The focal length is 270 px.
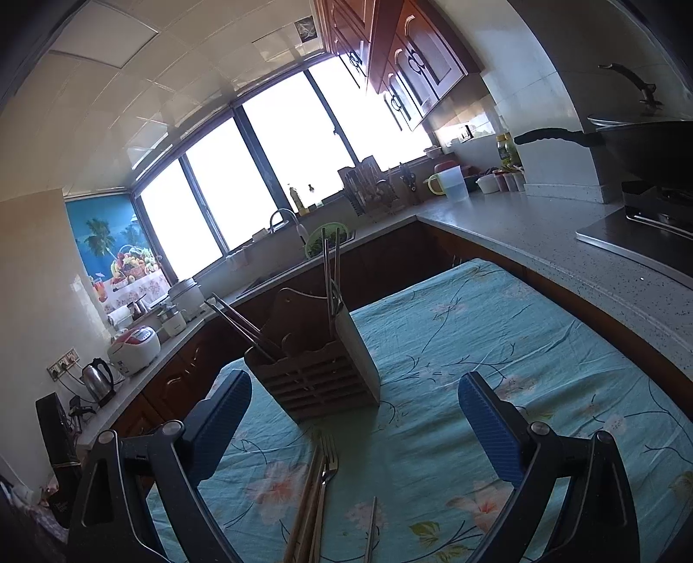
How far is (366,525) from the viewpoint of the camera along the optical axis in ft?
0.607

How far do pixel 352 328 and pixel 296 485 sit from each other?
0.221m

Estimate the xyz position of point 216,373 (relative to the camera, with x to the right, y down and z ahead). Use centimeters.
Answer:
(-82.5, 46.5, 143.2)

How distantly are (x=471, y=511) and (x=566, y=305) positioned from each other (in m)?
0.325

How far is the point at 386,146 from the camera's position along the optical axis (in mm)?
1799

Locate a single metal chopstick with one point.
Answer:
(371, 529)

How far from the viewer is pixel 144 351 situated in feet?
3.471

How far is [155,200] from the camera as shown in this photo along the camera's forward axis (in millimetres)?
1932

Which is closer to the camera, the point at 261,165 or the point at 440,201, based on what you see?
the point at 440,201

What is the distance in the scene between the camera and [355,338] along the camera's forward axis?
1.165ft

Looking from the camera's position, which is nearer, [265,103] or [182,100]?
[182,100]

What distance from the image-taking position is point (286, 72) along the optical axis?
60.79 inches

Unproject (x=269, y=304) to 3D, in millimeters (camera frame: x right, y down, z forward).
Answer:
(-476, 45, 1483)

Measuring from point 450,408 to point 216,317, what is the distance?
1564 millimetres

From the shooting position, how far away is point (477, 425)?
84 millimetres

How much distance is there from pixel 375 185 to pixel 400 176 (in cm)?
17.6

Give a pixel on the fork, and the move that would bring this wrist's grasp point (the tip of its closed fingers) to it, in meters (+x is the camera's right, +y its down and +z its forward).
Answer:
[327, 463], offset (-0.031, 0.167, 0.150)

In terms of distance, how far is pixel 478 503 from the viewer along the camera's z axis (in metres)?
0.159

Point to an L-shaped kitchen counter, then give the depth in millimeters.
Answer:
(541,225), 465 millimeters

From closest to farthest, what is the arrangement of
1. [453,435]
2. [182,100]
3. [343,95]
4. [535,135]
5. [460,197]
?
[453,435] → [535,135] → [460,197] → [182,100] → [343,95]
